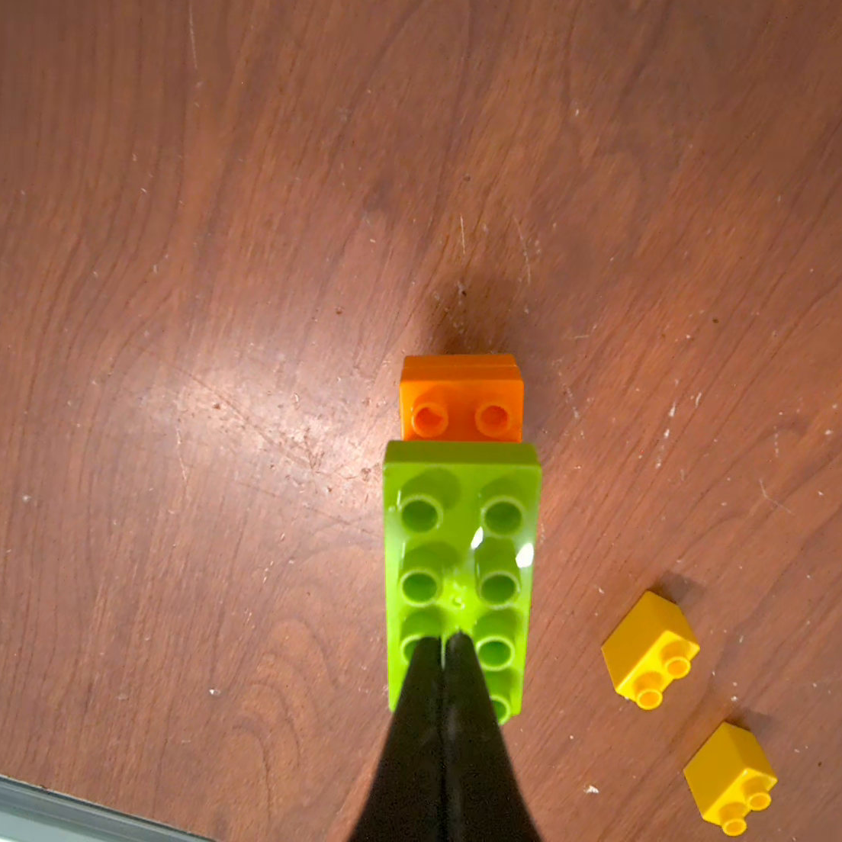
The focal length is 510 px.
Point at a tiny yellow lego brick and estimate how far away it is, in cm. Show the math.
Position in the image: (649, 653)
Edges: (617, 692), (682, 613)
Size in the image = sqrt((682 - 617)**2 + (692 - 613)**2) = 102 px
True size ~ 3.7 cm
Depth = focal length * true size / size in the image = 510 * 3.7 / 102 = 18.5 cm
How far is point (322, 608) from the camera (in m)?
0.204
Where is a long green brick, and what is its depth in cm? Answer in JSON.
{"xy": [461, 490], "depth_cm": 11.1}
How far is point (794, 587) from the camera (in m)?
0.201
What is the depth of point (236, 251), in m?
0.159
